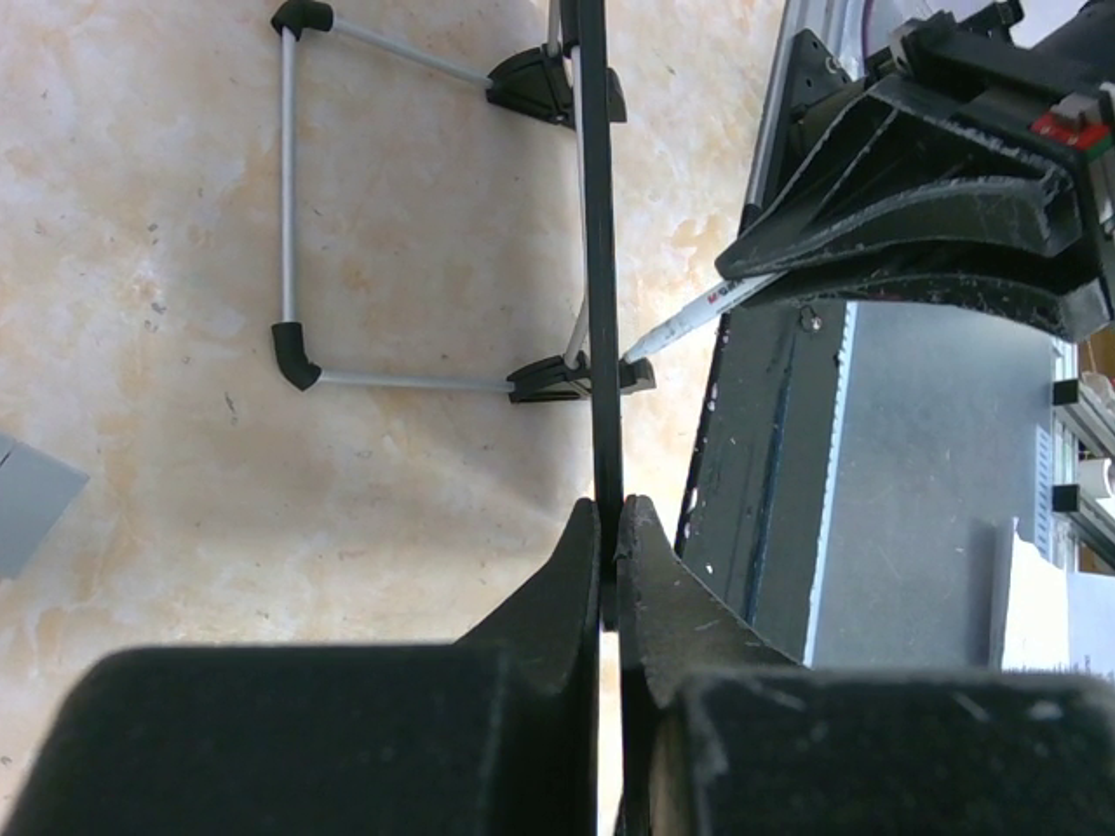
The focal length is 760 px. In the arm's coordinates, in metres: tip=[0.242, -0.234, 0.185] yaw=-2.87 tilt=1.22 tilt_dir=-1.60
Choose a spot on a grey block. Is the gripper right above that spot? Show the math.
Grey block: at (0, 530)
Going straight down, the gripper lands at: (321, 554)
Offset right in the picture ~ -0.095 m
Offset up in the picture ~ 0.001 m
Picture right, in the arm's axes = (cos(yaw), sin(yaw)) = (cos(-2.87), sin(-2.87)) = (-0.963, -0.268)
Picture up, in the arm's axes = (-sin(yaw), cos(yaw)) = (0.268, -0.963)
Move = offset right * picture right + offset up * picture up = -0.095 * (-0.963, -0.268) + 0.001 * (0.268, -0.963) = (0.092, 0.024) m
Target = tip + move = (0.242, -0.234) + (0.092, 0.024) = (0.334, -0.210) m
Length of the move = sqrt(0.092**2 + 0.024**2) = 0.095 m
Lined up (within 0.02 m)? 0.095 >= 0.02, so no
